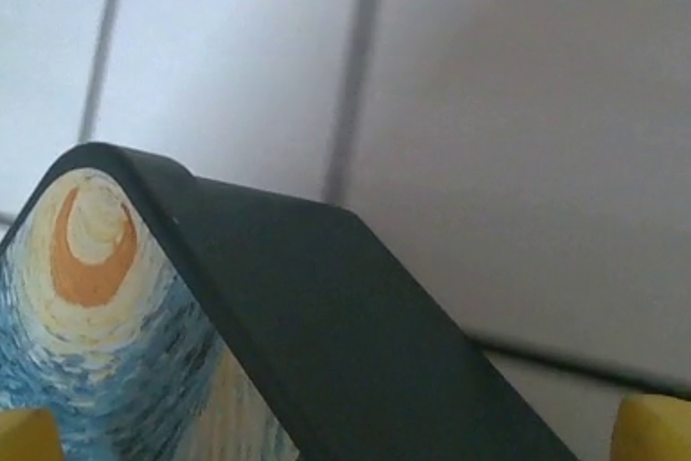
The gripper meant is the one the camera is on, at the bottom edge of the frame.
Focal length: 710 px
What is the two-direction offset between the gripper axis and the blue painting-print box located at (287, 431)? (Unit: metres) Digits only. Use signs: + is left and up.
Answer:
0.005, 0.009
